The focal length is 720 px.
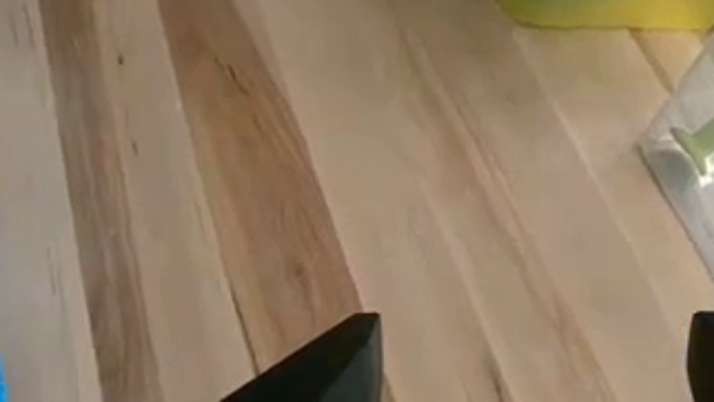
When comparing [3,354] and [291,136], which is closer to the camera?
[3,354]

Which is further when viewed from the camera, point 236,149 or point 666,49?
point 666,49

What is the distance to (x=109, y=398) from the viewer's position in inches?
9.03

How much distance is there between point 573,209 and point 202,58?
6.91 inches

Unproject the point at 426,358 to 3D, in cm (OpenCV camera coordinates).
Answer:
(2.6, 5.8, 26.2)

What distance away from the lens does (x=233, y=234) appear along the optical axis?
0.272 metres

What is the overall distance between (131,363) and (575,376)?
16.0 cm

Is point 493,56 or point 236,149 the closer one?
point 236,149

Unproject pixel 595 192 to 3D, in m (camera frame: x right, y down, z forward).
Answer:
(0.115, -0.004, 0.334)

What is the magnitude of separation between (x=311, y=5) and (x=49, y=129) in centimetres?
13.4

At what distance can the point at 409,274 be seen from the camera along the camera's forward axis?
28.1 cm

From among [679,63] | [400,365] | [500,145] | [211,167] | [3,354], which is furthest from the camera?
[679,63]

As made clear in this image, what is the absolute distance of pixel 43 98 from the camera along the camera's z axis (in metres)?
0.285

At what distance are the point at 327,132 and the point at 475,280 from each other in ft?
0.293

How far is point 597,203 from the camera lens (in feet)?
1.085

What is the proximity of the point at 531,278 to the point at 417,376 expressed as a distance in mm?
70

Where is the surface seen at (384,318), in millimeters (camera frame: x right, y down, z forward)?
(11, 43, 267)

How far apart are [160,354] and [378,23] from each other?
0.196m

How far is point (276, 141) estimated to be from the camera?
302mm

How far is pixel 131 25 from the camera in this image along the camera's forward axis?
0.317 meters

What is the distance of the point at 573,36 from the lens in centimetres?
40.2

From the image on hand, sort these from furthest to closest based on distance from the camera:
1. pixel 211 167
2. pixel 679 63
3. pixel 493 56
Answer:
1. pixel 679 63
2. pixel 493 56
3. pixel 211 167

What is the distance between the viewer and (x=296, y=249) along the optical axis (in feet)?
0.903
